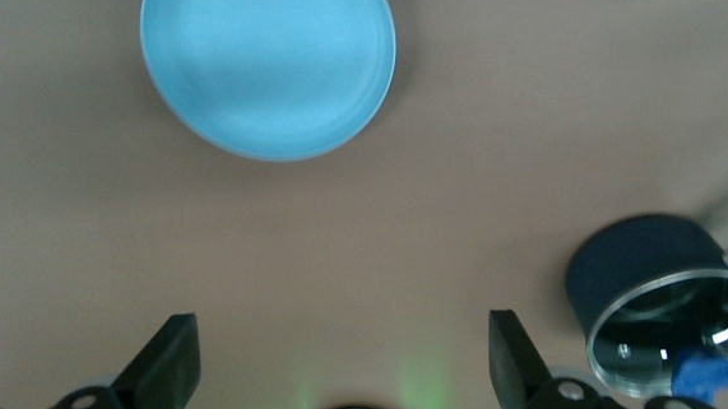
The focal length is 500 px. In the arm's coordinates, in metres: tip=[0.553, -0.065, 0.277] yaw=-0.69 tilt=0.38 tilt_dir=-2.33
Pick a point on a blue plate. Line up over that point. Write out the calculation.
Blue plate: at (269, 33)
Spot straight below the gripper: (368, 50)
Gap right in the picture ≈ -0.080 m
Gap up in the picture ≈ 0.014 m
Picture right, in the arm's axes = (cos(yaw), sin(yaw)) = (cos(-0.69), sin(-0.69)) = (0.771, -0.637)
Picture up, in the arm's axes = (-sin(yaw), cos(yaw)) = (0.637, 0.771)
Move = gap right × picture right + gap up × picture up = -0.080 × (0.771, -0.637) + 0.014 × (0.637, 0.771) = (-0.053, 0.062) m
Target = tip + move = (0.553, -0.065) + (-0.053, 0.062) = (0.500, -0.003) m
Length of the move = √((-0.053)² + 0.062²) = 0.082 m
Lined up before the move (within 0.02 m)? 0.082 ≥ 0.02, so no
